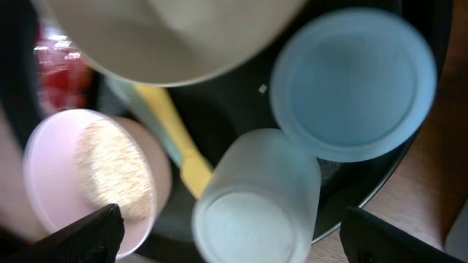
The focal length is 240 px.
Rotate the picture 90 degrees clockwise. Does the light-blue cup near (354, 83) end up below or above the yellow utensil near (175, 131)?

below

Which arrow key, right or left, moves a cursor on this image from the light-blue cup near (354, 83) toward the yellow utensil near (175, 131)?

left

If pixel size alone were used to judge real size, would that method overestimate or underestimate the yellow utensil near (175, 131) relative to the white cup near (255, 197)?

underestimate

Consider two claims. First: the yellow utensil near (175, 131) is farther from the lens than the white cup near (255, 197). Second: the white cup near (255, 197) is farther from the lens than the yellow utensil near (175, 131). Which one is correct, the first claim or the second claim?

the first claim

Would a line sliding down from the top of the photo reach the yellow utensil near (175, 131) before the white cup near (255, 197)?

yes

